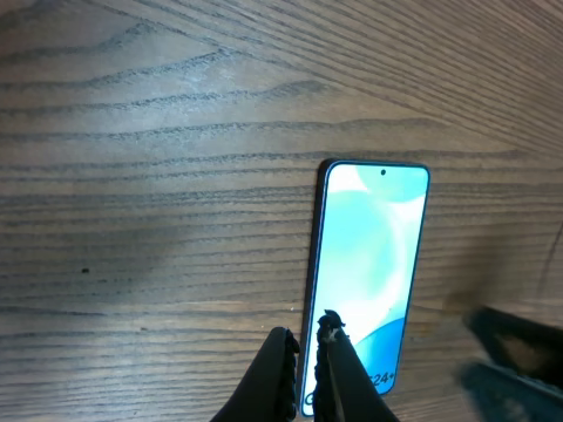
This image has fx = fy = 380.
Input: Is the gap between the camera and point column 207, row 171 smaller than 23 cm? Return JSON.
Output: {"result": true}
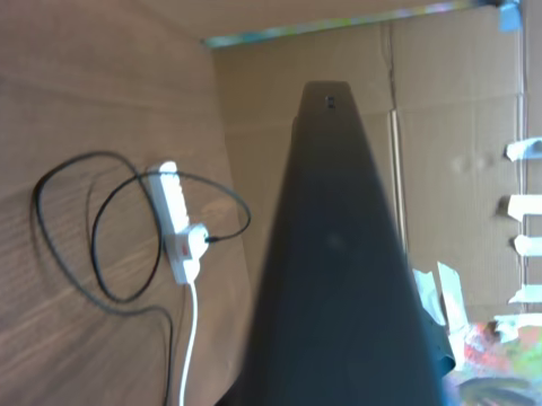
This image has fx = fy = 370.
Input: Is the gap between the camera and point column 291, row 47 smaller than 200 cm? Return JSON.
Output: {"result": true}
